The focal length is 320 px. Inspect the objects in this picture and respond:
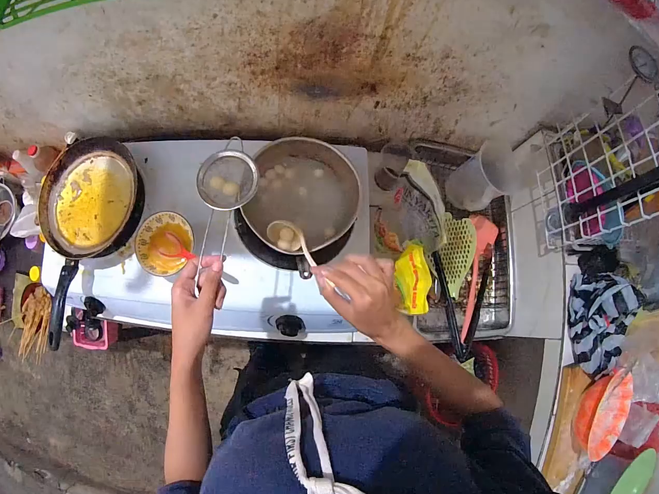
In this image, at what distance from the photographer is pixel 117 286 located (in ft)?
1.75

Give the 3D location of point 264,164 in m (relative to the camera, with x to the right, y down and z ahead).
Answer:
(-0.118, -0.153, 0.569)

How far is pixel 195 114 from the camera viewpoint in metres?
0.60

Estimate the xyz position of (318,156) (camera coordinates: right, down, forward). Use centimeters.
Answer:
(-1.9, -17.1, 58.6)

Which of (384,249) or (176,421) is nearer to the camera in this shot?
(176,421)

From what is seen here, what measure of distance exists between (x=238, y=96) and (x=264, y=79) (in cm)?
7.2

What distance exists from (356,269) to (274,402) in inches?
8.11

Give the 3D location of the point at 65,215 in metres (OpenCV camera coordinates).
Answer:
(-0.541, -0.064, 0.496)

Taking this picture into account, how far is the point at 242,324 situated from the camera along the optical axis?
0.59m

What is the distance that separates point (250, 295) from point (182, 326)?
0.849ft

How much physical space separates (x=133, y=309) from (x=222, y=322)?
213 mm

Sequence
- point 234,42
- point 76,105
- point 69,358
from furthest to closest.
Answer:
point 69,358 > point 76,105 > point 234,42

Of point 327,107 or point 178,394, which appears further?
point 327,107

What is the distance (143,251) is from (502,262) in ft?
2.64

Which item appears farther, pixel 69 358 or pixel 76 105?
pixel 69 358

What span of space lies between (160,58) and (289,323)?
53.1 centimetres

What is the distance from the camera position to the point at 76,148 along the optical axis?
1.676 ft

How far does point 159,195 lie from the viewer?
1.879 ft

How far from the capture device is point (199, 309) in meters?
0.31

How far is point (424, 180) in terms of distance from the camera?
1.604 feet

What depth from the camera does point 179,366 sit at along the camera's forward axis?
0.30 metres

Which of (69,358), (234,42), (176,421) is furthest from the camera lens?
(69,358)

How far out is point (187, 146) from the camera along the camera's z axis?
63.1 cm
